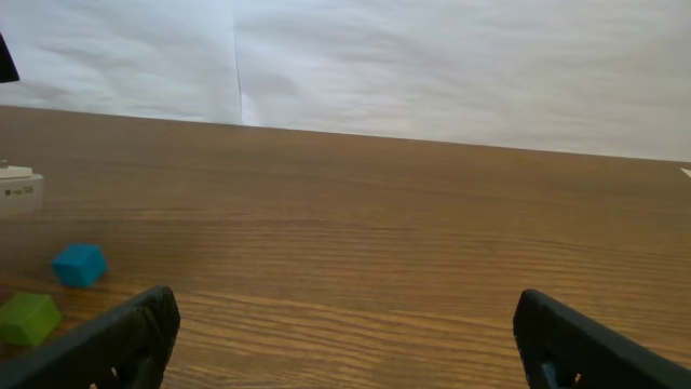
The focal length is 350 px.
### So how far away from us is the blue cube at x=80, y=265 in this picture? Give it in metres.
It's about 0.305 metres away.

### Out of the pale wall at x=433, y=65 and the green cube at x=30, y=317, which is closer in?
The green cube is closest.

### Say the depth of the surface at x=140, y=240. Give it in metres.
Estimated at 0.372 metres.

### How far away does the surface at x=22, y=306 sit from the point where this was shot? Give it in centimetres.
26.1 centimetres, roughly.

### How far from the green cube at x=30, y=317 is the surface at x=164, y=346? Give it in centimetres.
24.7 centimetres

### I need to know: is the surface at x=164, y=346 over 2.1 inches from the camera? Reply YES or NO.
YES

